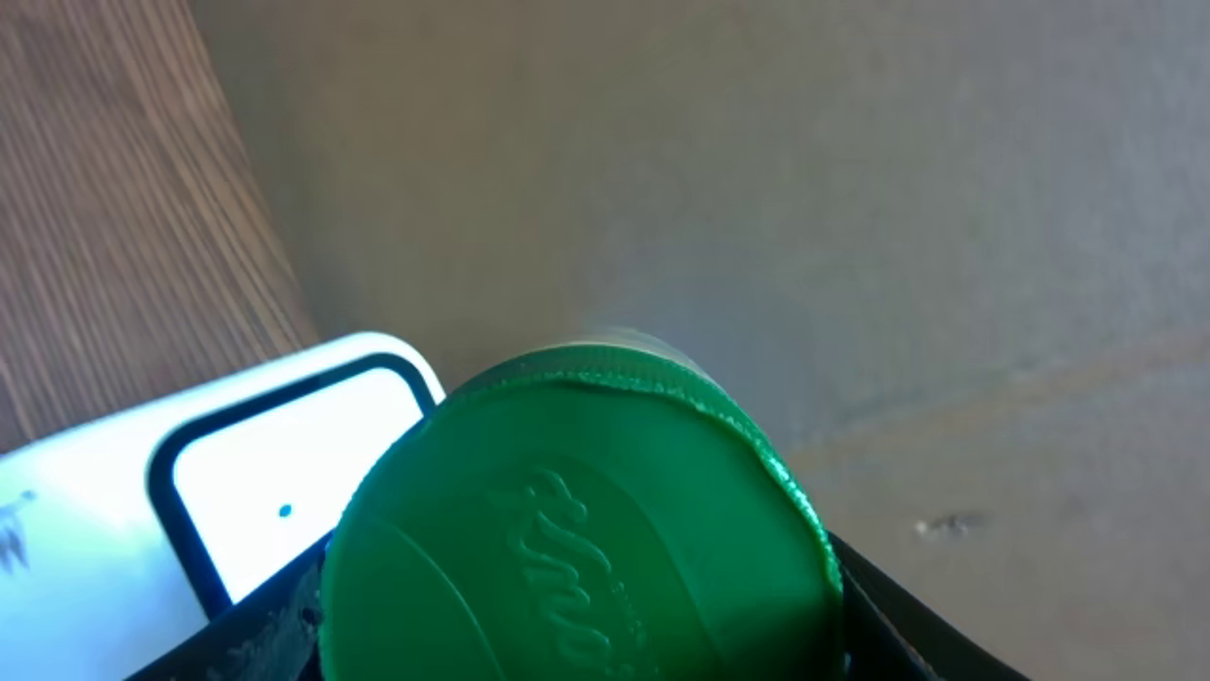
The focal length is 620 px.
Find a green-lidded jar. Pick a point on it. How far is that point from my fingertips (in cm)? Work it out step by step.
Where the fingertips would meet: at (598, 563), depth ≈ 9.5 cm
Green-lidded jar: at (581, 540), depth ≈ 7.0 cm
Ahead = object depth - fingertip depth = 7.0 - 9.5 = -2.5 cm
Right of the fingertips ≈ -0.2 cm
Down from the fingertips ≈ -1.2 cm
Straight-line distance = √(ahead² + right² + down²) = √((-2.5)² + (-0.2)² + (-1.2)²) = 2.8 cm
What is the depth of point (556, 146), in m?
0.261
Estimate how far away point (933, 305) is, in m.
0.205
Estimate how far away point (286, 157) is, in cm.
32.0
